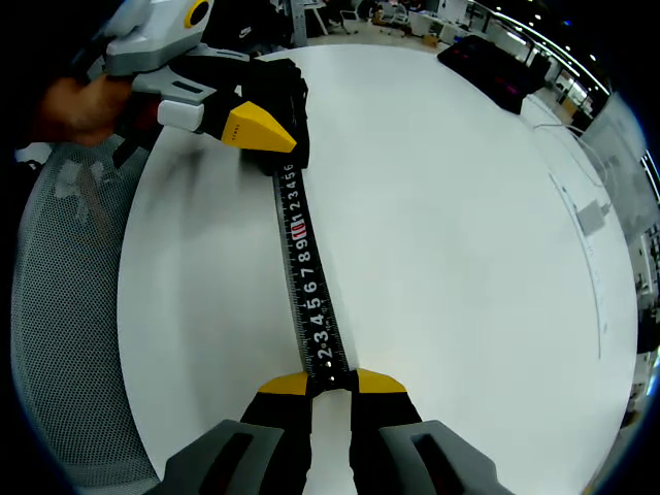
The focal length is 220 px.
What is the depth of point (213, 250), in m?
0.150
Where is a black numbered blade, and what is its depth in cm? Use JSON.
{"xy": [317, 332], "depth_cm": 11.0}
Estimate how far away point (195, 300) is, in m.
0.137
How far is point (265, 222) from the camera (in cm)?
15.5
